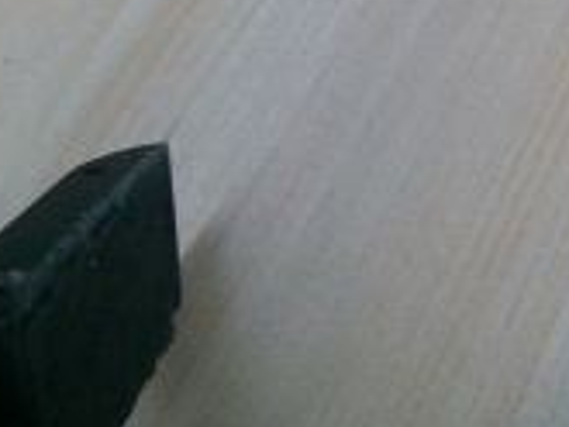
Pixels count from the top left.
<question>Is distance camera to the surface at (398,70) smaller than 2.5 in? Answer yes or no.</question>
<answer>no</answer>
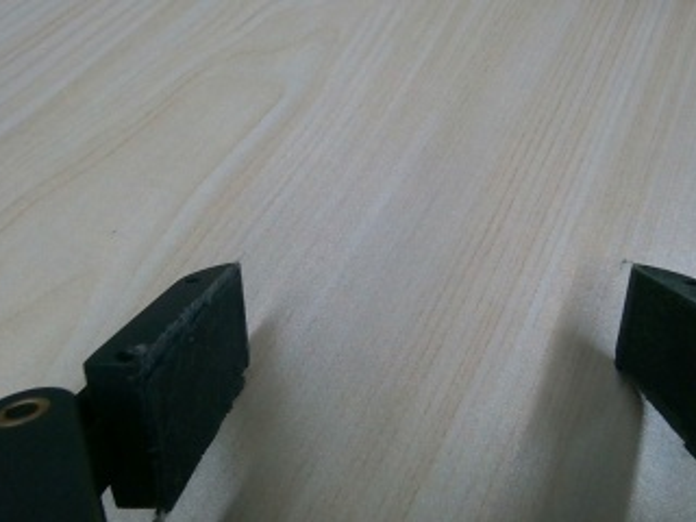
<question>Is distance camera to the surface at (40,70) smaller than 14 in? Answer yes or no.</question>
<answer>yes</answer>
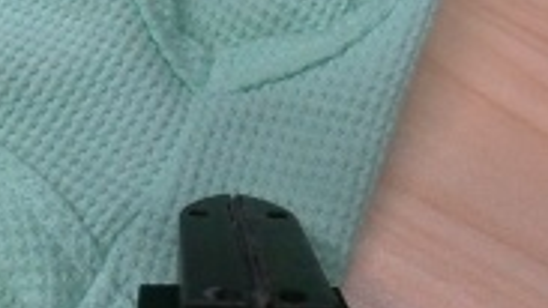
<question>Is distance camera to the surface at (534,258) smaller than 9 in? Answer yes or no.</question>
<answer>yes</answer>
